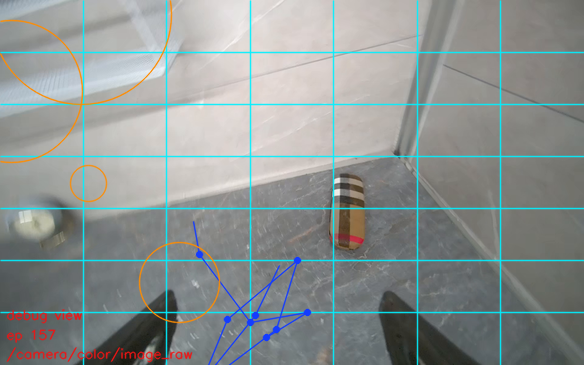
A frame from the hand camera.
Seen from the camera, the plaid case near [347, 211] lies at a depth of 36 centimeters.
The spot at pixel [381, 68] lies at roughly 41 centimeters from the camera.
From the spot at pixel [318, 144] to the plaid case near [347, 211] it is 21 centimeters.
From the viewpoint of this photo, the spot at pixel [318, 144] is 52 centimeters away.
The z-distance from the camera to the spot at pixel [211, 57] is 37 centimeters.
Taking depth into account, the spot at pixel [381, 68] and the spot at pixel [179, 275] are 54 centimeters apart.
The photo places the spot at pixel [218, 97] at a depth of 42 centimeters.
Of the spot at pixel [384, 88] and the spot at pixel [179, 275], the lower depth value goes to the spot at pixel [179, 275].
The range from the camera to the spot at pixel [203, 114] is 43 centimeters.
